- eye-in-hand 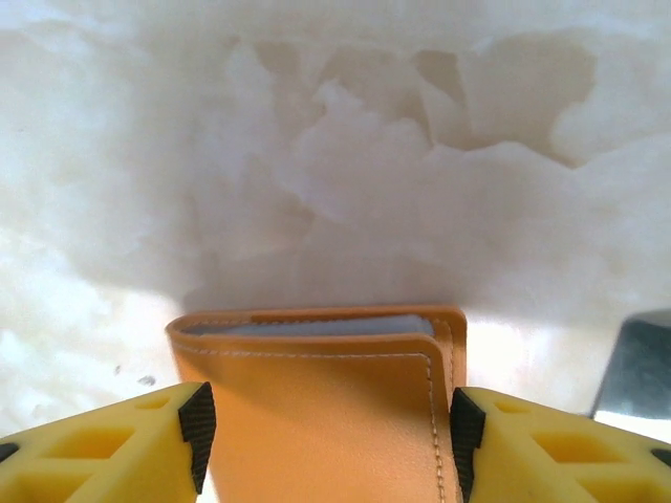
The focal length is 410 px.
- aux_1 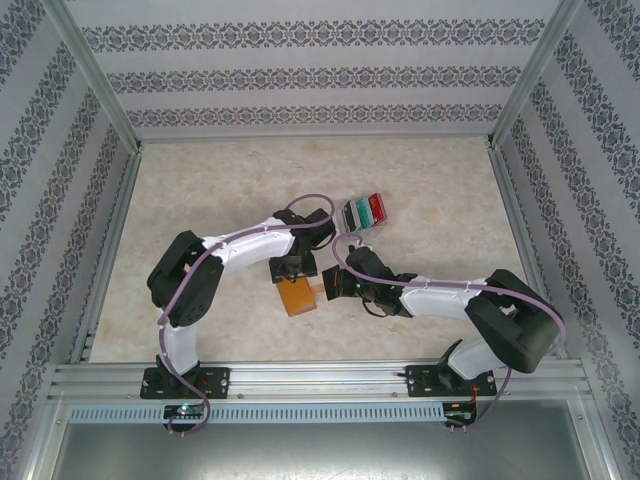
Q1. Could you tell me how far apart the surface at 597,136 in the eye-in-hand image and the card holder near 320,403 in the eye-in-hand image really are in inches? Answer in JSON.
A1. {"value_in": 3.7}

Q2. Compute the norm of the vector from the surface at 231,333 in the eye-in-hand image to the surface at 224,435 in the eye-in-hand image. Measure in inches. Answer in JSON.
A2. {"value_in": 1.2}

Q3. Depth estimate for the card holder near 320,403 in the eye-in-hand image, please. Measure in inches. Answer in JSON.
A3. {"value_in": 4.1}

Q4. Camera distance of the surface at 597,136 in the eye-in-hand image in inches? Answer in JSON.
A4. {"value_in": 3.8}

